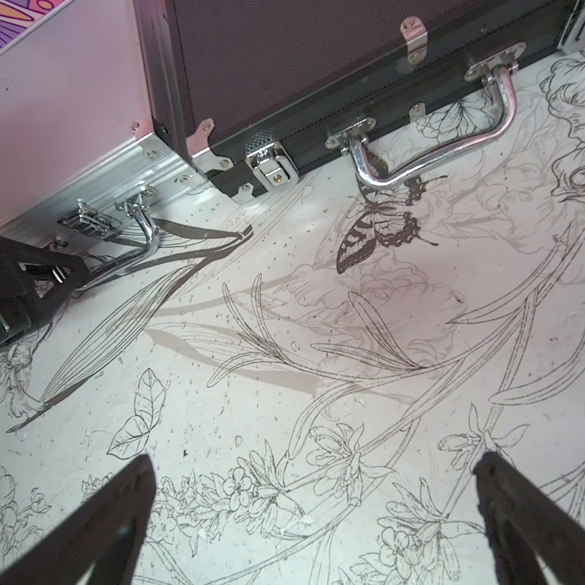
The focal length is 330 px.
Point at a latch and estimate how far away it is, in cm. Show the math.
Location: (269, 161)
Edges: (261, 146), (282, 186)
Size in pixels = √((282 − 261)² + (186 − 146)²) = 45 px
True size ≈ 3.0 cm
Distance from the camera = focal length × true size / size in pixels = 330 × 3.0 / 45 = 22.0 cm
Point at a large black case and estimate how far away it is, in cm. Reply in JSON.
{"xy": [279, 69], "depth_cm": 21.1}
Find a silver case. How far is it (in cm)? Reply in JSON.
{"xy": [67, 96], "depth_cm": 28.1}
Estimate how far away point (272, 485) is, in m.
0.207
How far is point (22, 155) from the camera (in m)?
0.279
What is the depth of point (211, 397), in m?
0.236
